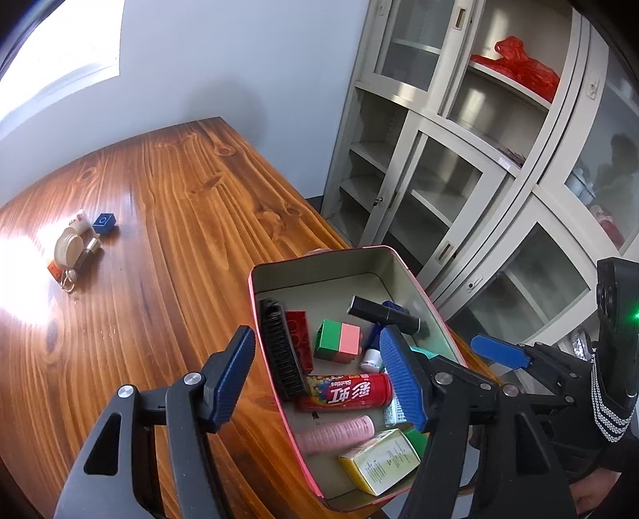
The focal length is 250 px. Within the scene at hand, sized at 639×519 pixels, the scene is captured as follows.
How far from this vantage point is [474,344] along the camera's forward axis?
175mm

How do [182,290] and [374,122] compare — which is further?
[374,122]

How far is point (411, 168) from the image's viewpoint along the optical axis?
34.82 inches

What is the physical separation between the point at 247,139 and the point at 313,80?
379 mm

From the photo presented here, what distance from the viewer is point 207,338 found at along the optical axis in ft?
0.780

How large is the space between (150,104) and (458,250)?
121.9 cm

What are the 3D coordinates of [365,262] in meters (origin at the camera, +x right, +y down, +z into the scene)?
(0.063, -0.006, 0.310)

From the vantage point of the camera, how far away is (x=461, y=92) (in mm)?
774

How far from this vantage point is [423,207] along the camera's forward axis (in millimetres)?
1258

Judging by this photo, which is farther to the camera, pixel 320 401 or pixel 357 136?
pixel 357 136

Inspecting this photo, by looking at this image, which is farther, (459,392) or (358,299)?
(358,299)

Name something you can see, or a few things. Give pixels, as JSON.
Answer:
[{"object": "blue cube", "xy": [104, 223]}]

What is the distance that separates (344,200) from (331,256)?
50.93 inches

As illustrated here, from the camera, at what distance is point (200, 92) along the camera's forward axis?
0.617 metres

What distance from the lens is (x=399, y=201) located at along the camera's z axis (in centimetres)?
100.8

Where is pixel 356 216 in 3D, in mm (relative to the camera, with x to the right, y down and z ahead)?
(261, -322, 1538)

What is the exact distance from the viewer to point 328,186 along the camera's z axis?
134.9 cm

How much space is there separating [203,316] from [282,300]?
0.095 meters
